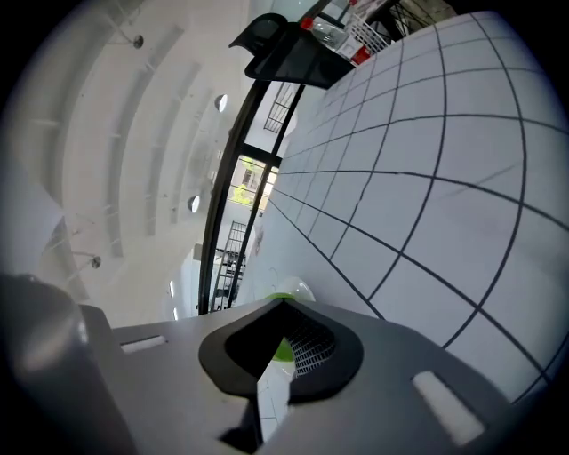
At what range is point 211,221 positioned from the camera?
0.667 meters

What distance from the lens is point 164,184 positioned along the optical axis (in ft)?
10.672

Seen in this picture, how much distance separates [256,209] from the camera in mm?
732

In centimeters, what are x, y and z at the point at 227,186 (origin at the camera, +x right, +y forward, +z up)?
(-29.7, 63.7, 22.5)

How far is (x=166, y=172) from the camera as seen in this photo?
3135 mm

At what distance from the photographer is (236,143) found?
22.30 inches

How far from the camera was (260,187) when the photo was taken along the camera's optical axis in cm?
69.4

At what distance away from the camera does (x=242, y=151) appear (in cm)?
60.1

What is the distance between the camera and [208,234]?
684 mm

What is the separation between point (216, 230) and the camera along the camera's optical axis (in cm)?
70.3
